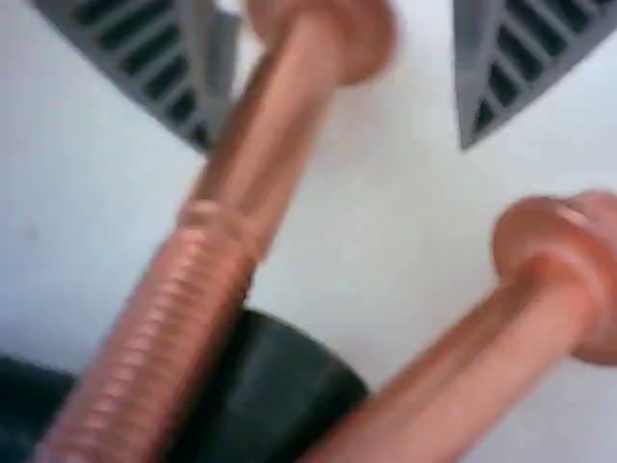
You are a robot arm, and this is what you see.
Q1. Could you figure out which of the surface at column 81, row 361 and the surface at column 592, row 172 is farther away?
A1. The surface at column 81, row 361.

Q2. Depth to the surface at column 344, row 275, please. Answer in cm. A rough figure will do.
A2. 14 cm.

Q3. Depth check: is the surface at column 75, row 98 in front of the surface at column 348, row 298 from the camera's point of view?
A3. Yes.

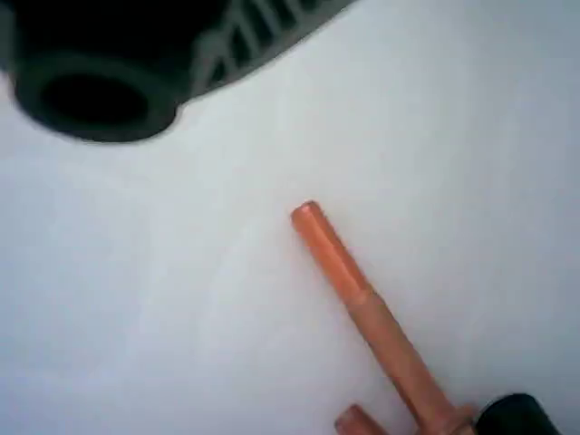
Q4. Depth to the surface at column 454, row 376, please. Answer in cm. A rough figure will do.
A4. 27 cm.

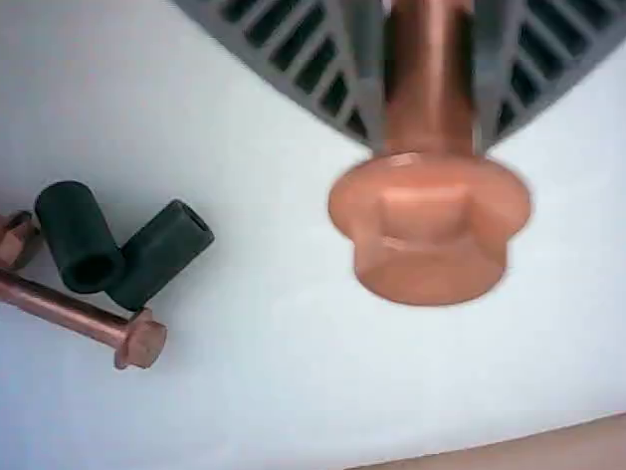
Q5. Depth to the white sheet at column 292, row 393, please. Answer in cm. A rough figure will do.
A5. 31 cm.

